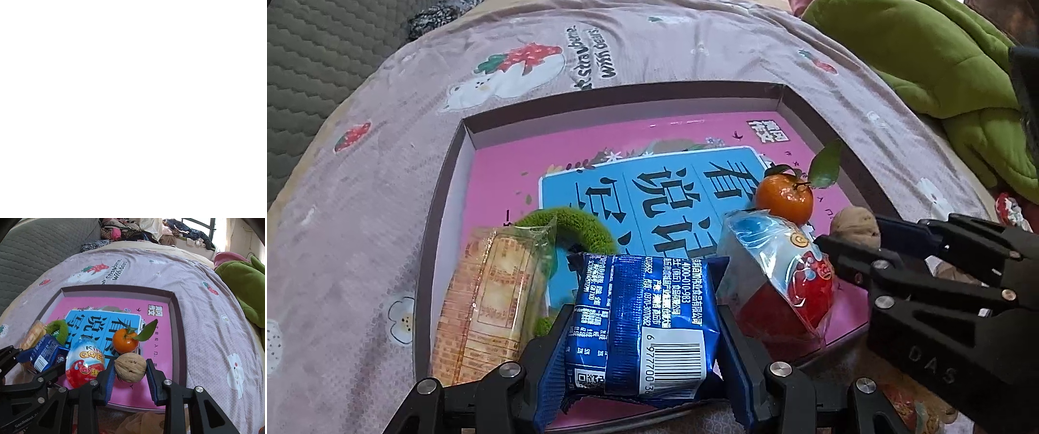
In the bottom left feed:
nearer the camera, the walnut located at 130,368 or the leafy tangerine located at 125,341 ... The walnut.
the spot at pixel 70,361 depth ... 9.9 cm.
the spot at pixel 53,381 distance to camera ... 8.7 cm.
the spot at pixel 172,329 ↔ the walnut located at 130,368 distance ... 11.9 cm.
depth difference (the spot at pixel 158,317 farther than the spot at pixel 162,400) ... 14.7 cm.
